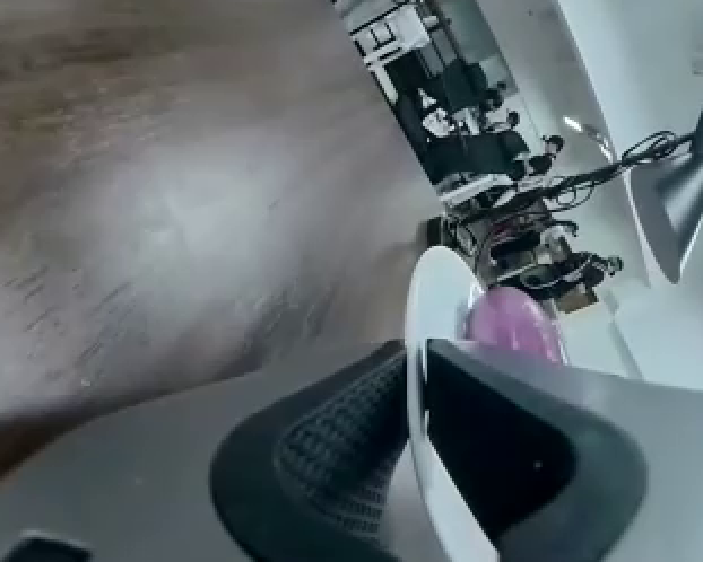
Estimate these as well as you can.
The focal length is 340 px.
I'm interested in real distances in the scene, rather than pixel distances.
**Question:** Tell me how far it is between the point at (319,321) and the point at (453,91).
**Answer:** 3.04 m

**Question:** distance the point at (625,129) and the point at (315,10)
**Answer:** 4.01 m

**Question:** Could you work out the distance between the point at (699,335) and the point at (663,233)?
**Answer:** 4.59 m

